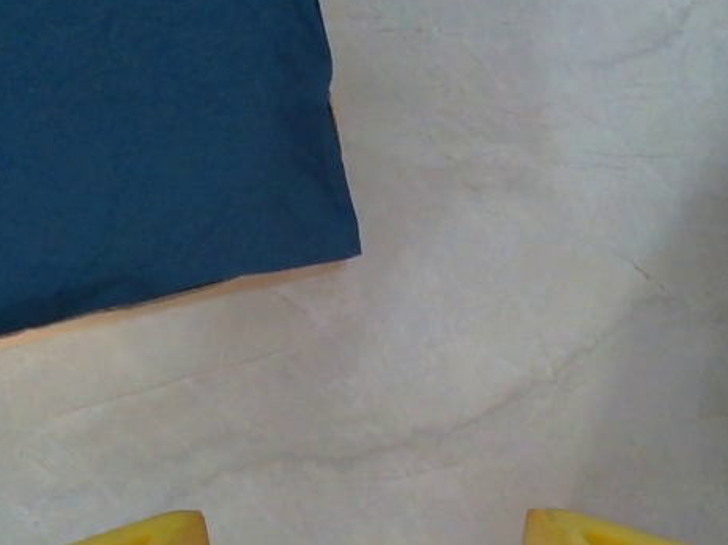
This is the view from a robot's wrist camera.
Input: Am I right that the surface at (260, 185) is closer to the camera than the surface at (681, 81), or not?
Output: Yes
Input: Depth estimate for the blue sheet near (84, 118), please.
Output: 25.1 cm
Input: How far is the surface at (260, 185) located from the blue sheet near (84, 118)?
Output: 7.9 cm
